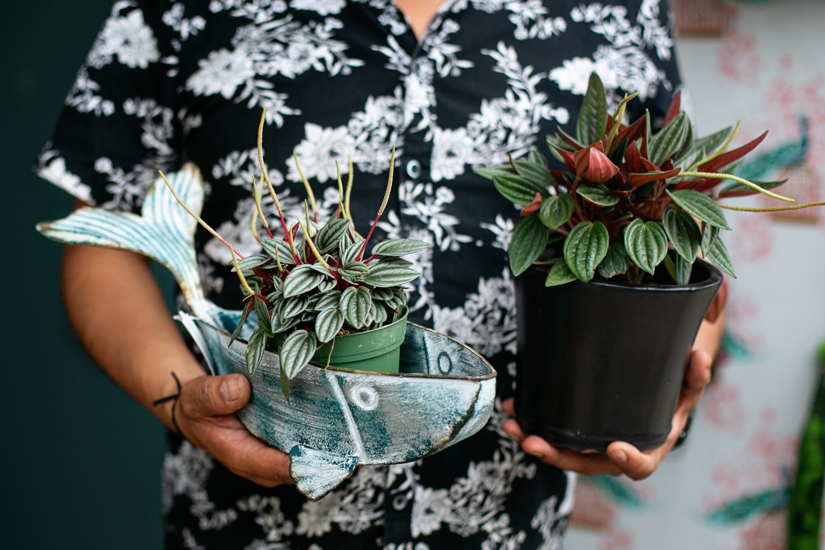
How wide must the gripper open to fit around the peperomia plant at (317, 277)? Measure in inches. ~6.5 inches.
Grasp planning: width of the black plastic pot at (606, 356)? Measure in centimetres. ~18.3 centimetres.
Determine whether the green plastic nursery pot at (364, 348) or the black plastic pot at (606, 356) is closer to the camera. The green plastic nursery pot.
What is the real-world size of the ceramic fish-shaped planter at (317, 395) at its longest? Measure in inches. ~13.1 inches.
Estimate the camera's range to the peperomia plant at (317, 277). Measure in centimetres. ~51.4 centimetres.
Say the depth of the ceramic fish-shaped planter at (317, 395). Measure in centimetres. ~54.0 centimetres.
